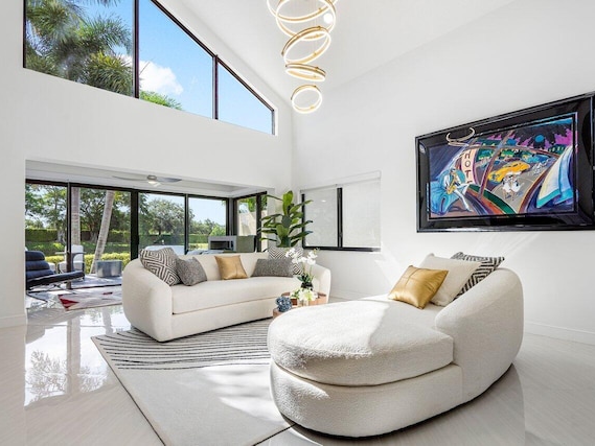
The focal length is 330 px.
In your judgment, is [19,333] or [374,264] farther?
[374,264]

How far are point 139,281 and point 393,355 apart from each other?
103 inches

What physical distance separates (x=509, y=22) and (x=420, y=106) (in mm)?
1216

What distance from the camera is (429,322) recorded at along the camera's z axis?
2216mm

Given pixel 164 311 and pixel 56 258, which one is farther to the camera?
pixel 56 258

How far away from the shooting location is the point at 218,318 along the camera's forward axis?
3.51 meters

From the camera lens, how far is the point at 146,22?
520 cm

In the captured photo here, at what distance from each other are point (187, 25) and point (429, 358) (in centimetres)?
617

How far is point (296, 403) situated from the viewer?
1698 mm

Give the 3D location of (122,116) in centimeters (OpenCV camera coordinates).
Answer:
(-244, -149, 463)

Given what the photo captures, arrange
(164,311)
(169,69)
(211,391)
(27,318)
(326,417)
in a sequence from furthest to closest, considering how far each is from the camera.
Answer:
(169,69), (27,318), (164,311), (211,391), (326,417)

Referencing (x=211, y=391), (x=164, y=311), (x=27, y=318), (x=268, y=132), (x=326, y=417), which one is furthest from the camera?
(x=268, y=132)

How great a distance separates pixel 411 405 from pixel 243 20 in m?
5.51

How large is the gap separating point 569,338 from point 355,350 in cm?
283

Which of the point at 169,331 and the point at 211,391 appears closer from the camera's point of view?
the point at 211,391

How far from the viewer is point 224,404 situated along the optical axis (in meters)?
1.96

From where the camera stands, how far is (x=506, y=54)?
3596 mm

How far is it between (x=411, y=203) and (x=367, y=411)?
11.0 feet

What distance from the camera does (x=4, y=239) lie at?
377cm

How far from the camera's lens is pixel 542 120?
3.31m

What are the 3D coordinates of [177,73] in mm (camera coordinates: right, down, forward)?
(-1992, -2478, 5491)

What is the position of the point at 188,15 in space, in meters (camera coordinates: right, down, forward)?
(-1.82, -3.49, 5.56)

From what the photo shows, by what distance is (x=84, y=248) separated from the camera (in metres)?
6.48
